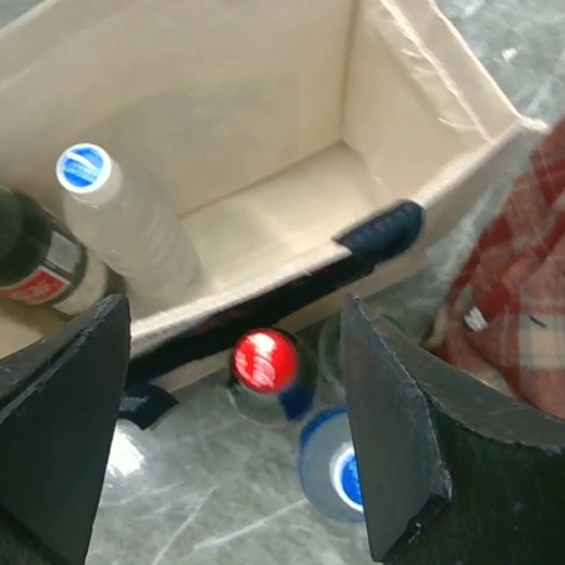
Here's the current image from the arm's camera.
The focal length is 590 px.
Which side of the red Coca-Cola cap @ 266,352, right or left, should a spoon go if it must sit between the red Coca-Cola cap @ 266,352 and the blue-capped bottle @ 117,210 in the picture?
Answer:
Left.
Rejecting the object shown higher in the frame, which of the blue-capped bottle @ 117,210 or the red Coca-Cola cap @ 266,352 would be chosen?
Answer:
The red Coca-Cola cap.
If the red Coca-Cola cap @ 266,352 tows the blue-capped bottle @ 117,210 behind it, which way is the pair heading in the image, right or left?
Answer:
Right.
